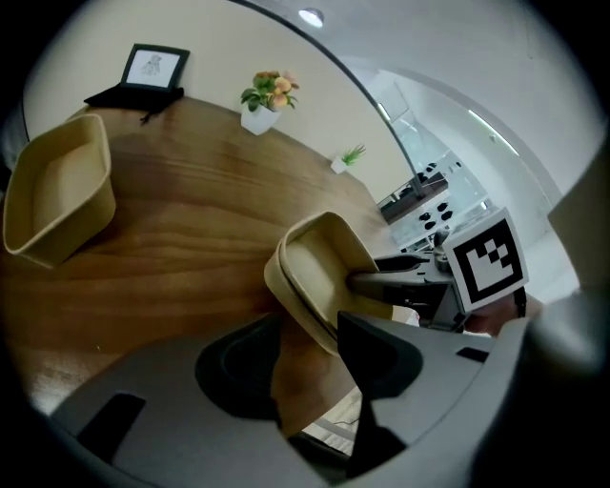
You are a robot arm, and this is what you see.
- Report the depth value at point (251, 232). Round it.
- 0.16 metres
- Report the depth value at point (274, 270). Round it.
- 0.11 metres
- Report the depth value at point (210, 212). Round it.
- 0.14 metres
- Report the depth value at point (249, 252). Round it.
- 0.15 metres
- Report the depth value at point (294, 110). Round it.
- 0.33 metres
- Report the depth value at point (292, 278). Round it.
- 0.10 metres
